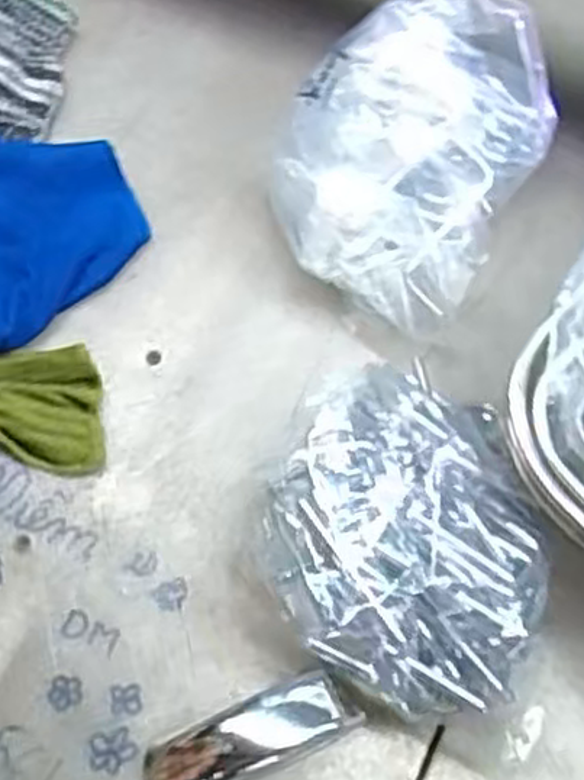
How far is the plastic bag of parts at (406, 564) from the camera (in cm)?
49.8
